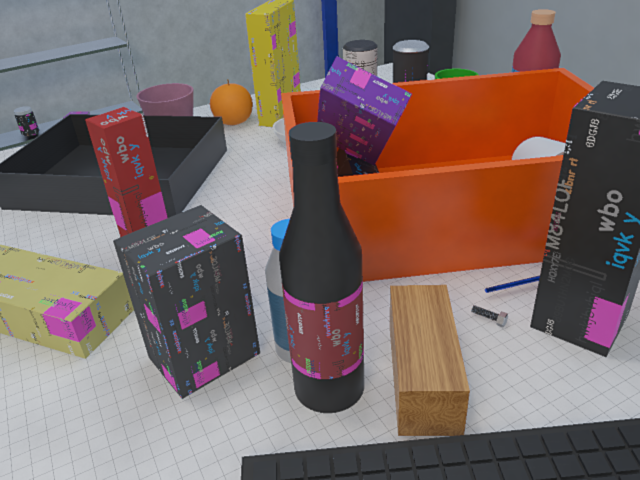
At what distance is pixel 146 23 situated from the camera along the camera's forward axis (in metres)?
2.819

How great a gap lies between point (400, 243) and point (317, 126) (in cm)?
24.3

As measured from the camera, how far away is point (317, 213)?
1.242ft

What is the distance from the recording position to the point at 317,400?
0.460 meters

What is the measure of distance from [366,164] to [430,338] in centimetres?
33.2

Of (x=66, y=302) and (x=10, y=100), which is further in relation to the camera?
(x=10, y=100)

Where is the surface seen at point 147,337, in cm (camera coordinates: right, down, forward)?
(-14.9, 8.4, 49.8)

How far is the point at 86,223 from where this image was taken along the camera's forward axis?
29.10 inches

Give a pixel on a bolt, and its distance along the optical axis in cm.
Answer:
(491, 315), 54.1 cm

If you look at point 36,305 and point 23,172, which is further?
point 23,172

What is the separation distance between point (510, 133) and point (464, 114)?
7.7 centimetres

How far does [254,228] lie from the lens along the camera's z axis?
0.707 m

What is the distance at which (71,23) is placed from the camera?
2.631 meters

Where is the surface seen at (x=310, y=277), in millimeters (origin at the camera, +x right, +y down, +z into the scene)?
(-6, 25, 391)

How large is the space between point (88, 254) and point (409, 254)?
1.227 ft

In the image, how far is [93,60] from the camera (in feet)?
9.034

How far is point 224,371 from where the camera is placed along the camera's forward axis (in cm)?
50.5

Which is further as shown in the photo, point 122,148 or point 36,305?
point 122,148
